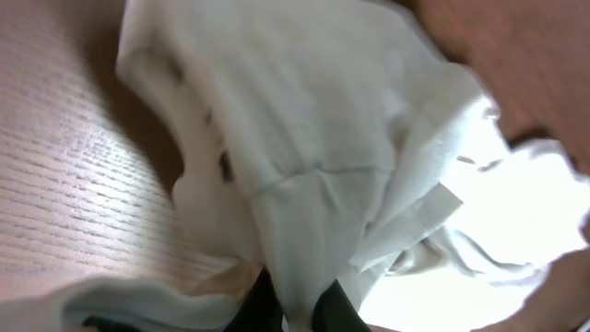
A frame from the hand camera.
how far away is point x=97, y=160 from the camera in this shot
Measure in m. Round it. Reply in plain English. That's 0.15 m.
Point x=325, y=281 — depth, in m? Round it. Reply in plain English. Estimated at 0.07 m.
depth of point x=91, y=246
Measure in m. Round it. Reply in plain English. That's 0.17 m.
Find the real distance, not the image one, between point x=52, y=17 and point x=97, y=160. Measure in m. Round it. Reply in plain English. Straight line: 0.06 m.
I'd like to know how much farther point x=454, y=13 is than point x=75, y=70 from where the camera is. Measure in m. Round it. Reply in plain English. Around 0.05 m, I think.
